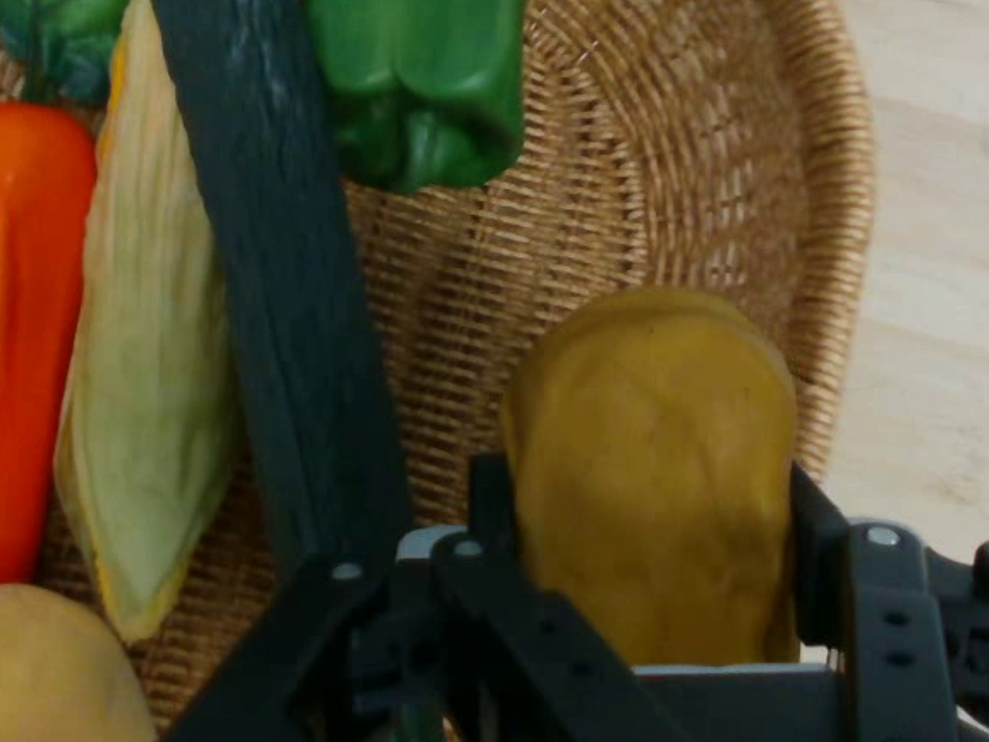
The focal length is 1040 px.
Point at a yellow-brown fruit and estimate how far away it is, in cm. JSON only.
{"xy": [649, 438], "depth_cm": 16.3}
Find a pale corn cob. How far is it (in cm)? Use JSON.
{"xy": [153, 406], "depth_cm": 27.6}
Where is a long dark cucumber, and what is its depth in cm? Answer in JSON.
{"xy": [291, 318], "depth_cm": 25.2}
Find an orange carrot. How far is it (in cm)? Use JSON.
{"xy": [7, 337], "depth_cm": 28.8}
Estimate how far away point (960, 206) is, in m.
0.336
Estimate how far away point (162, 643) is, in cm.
31.0
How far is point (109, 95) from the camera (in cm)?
30.5
